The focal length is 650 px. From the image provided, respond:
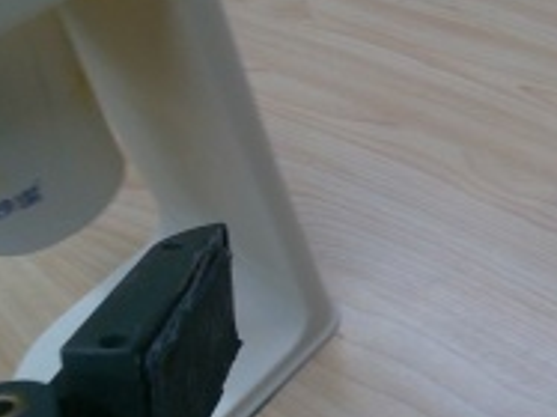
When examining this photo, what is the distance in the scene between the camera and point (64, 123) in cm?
18.4

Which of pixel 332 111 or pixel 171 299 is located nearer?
pixel 171 299

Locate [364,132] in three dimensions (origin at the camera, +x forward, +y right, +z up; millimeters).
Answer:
(356, 49, 42)

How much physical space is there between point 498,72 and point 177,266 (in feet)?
1.043

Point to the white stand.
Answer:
(201,84)

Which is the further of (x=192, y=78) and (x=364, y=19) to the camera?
(x=364, y=19)

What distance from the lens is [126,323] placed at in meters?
0.075

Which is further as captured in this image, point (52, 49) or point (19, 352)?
point (19, 352)

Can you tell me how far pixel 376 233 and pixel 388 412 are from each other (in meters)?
0.091

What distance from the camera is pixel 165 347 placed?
0.073 m

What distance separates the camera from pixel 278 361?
0.255 meters

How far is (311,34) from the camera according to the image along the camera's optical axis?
1.445 ft

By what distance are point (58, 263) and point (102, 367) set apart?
29.4 cm

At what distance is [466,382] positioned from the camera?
23.8 centimetres

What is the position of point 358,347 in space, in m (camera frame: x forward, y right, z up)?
(0.263, 0.033, -0.057)

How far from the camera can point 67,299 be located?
1.079 feet

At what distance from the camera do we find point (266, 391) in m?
0.254
